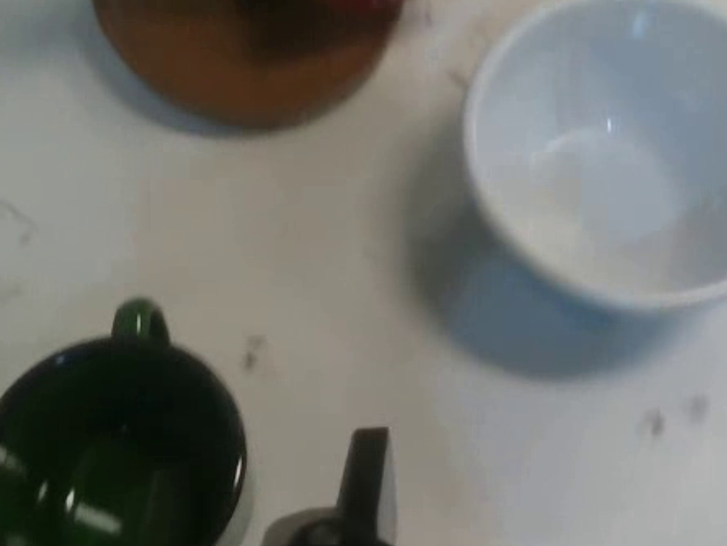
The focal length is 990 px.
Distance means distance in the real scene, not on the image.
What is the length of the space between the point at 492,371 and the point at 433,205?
8.4 centimetres

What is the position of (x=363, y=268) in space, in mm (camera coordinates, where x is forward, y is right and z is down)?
(445, 0, -2)

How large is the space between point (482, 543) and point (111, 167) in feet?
0.778

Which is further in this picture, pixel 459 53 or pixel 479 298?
pixel 459 53

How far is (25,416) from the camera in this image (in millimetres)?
357

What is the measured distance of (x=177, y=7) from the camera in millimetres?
480

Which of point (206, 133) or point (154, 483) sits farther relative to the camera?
point (206, 133)

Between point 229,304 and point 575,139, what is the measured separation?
0.583 feet

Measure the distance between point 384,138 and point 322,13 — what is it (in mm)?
68

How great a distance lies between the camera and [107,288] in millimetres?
443

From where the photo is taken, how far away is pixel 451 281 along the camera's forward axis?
1.452 feet

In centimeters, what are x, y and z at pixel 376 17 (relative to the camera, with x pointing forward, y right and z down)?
(47.9, 0.6, -12.3)

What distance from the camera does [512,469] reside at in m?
0.411

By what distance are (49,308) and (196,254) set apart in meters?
0.066

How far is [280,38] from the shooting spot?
47.5 cm

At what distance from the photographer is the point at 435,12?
49.6cm

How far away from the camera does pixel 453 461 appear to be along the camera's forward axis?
41.3 centimetres

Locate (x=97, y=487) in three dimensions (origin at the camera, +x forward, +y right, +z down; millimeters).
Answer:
(408, -107, 87)

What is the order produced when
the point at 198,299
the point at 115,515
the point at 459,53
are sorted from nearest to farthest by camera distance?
the point at 115,515 → the point at 198,299 → the point at 459,53

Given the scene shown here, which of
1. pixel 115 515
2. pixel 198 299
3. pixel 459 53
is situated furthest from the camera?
pixel 459 53

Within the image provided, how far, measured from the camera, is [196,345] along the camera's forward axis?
433 millimetres

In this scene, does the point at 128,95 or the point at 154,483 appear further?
the point at 128,95

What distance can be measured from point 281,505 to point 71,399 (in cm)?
9.4
